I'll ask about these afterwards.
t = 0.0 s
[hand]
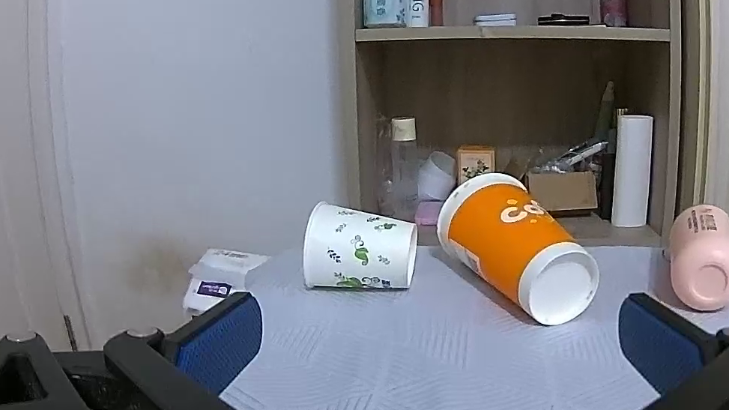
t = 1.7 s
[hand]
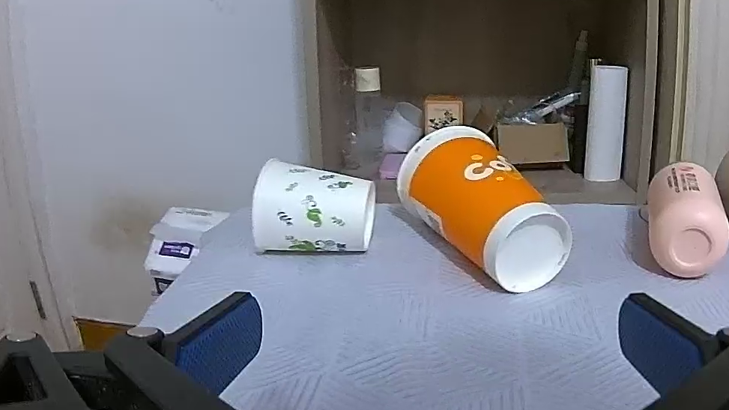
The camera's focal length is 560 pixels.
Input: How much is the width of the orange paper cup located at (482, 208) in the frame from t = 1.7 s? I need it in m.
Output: The orange paper cup located at (482, 208) in the frame from t = 1.7 s: about 0.072 m.
